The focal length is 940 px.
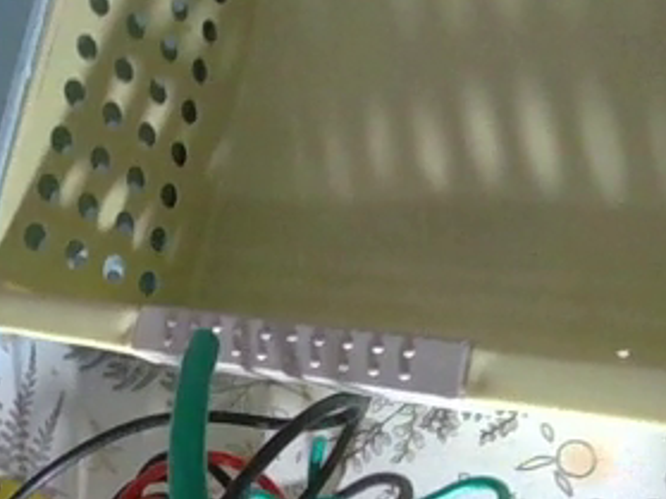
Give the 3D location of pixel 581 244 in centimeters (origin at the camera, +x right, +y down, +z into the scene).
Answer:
(6.2, -0.1, 24.9)

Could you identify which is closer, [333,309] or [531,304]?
[531,304]

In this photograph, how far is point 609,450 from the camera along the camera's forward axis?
0.761ft

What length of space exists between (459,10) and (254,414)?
13.7cm

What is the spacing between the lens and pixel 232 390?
291mm

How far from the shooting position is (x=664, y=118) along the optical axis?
248 mm

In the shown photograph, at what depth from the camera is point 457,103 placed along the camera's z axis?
0.280m

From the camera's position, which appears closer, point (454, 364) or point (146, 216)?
point (454, 364)

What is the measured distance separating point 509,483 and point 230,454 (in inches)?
3.29

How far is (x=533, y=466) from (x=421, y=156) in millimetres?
94

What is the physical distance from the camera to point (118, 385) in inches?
12.43

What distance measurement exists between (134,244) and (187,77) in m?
0.060

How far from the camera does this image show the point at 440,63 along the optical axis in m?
0.287

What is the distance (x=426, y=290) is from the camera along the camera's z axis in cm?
26.7

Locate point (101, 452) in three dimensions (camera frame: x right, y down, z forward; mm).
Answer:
(-79, 69, 309)

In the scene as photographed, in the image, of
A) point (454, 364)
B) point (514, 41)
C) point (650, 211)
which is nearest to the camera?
point (454, 364)

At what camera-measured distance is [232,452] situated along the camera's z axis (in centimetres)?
28.4

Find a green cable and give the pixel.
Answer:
[194, 442]
